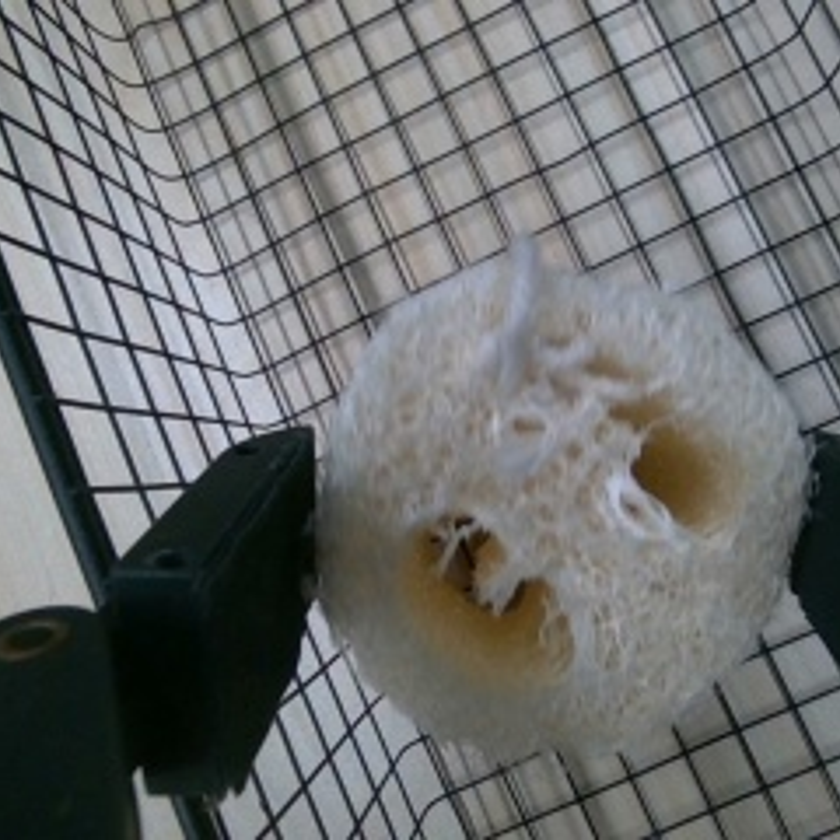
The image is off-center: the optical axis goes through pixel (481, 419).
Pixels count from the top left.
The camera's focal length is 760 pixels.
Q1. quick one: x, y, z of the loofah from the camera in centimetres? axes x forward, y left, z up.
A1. (7.6, -0.8, -0.8)

